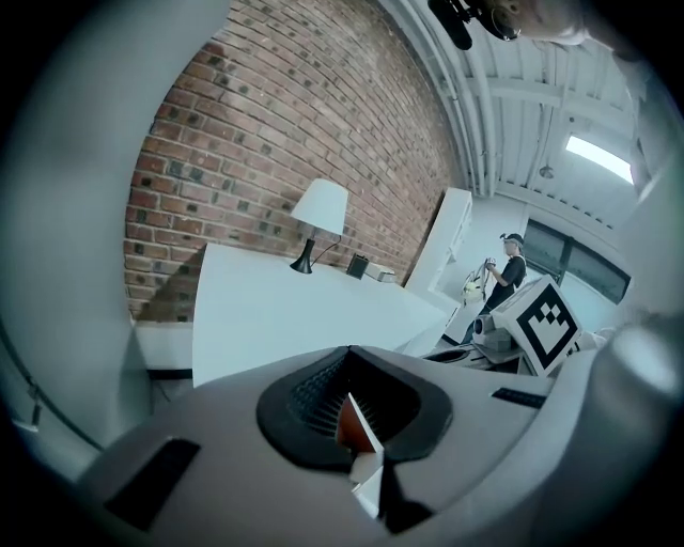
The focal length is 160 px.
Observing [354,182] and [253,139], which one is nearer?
[253,139]

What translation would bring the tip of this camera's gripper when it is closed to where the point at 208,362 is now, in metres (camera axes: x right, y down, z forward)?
(-0.180, 0.065, 0.046)

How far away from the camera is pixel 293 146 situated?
546mm

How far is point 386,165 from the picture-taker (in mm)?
901

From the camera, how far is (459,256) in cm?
231.3

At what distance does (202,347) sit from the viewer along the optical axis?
16.8cm

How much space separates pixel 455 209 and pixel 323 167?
1.510 metres

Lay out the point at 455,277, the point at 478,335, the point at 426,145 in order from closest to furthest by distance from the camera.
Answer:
1. the point at 478,335
2. the point at 426,145
3. the point at 455,277

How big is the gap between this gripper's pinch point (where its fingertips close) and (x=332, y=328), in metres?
0.269

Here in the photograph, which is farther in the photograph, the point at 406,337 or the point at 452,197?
the point at 452,197

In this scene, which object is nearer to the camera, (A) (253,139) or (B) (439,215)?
(A) (253,139)

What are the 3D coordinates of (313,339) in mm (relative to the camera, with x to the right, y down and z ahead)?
(-58, 135, 302)

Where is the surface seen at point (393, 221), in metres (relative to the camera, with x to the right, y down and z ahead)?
(0.397, -0.387, 1.204)

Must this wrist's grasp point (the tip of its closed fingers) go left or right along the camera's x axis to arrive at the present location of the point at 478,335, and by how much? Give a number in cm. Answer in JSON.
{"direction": "right", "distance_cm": 14.2}

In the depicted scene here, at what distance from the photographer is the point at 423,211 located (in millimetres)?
1459

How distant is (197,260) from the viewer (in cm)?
49.5

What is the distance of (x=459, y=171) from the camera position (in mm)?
1708

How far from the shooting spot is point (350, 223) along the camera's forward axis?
3.044 feet

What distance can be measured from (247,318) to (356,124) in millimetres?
951

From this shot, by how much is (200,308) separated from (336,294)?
0.410m

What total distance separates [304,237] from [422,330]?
66.6 cm

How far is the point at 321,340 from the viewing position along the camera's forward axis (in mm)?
309

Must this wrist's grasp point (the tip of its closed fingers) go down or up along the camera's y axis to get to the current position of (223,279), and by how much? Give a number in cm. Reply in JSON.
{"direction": "up", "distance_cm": 3.3}

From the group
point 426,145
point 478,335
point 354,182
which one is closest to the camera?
point 478,335

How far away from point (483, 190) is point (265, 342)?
320.5 cm

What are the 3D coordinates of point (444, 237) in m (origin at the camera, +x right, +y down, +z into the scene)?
(1.065, -0.353, 1.528)

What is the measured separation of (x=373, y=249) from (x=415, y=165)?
763 millimetres
